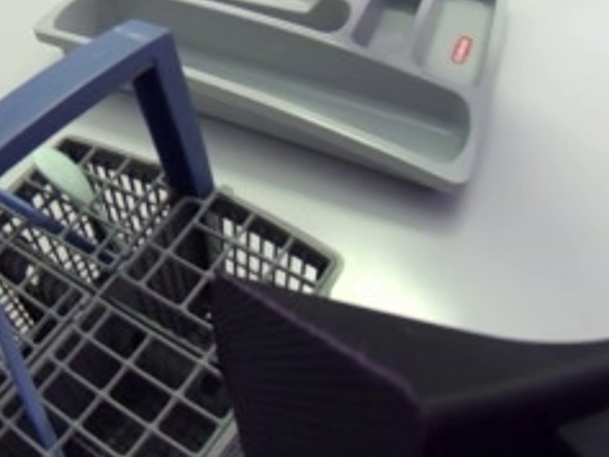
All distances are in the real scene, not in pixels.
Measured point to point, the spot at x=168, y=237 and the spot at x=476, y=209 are 241 mm apart.
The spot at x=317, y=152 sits 419 mm from the camera.
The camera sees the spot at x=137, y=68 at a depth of 164 mm.
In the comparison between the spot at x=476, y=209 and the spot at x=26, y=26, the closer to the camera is the spot at x=476, y=209.
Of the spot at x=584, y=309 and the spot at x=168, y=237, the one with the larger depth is the spot at x=584, y=309.
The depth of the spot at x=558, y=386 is 49 mm.
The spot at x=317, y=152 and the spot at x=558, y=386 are 377 mm apart.
